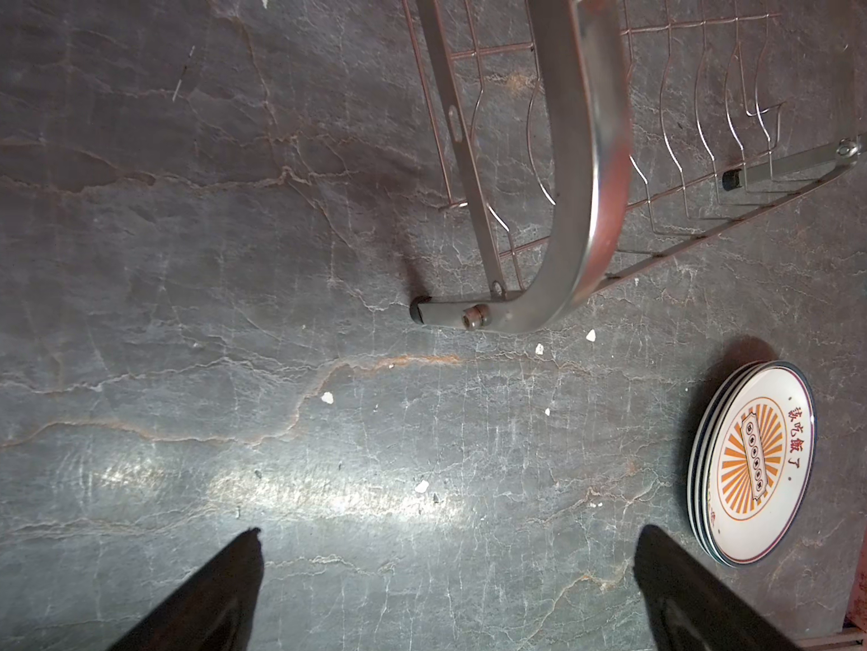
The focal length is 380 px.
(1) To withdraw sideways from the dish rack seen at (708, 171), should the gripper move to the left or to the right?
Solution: left
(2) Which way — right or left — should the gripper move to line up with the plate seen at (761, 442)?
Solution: right
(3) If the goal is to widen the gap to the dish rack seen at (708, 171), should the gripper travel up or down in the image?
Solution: down
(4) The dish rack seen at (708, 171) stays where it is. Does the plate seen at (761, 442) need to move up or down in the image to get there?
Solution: up
